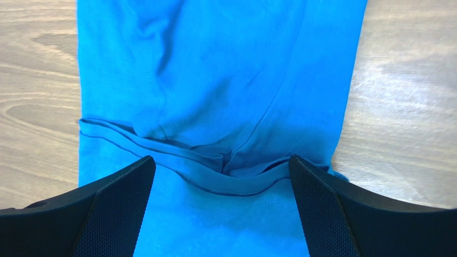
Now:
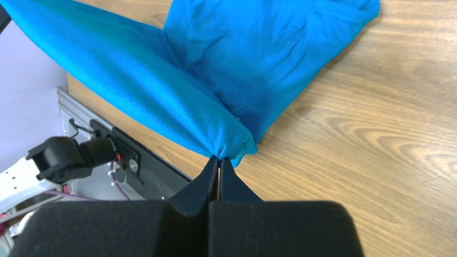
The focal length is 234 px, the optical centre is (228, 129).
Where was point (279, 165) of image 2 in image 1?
out of view
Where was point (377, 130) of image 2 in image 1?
out of view
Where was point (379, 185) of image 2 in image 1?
out of view
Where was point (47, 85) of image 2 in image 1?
out of view
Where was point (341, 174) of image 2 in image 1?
out of view
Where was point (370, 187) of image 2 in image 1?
out of view
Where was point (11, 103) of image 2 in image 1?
out of view
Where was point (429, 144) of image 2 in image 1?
out of view
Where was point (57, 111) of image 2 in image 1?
out of view
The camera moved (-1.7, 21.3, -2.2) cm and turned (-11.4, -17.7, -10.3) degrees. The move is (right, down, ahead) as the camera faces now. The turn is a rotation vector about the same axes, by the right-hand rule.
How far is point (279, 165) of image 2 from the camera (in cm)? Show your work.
Match in image 1: out of view, so can't triangulate
Depth ≈ 30.2 cm
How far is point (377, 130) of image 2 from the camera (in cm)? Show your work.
Match in image 1: out of view, so can't triangulate
Depth ≈ 22.5 cm
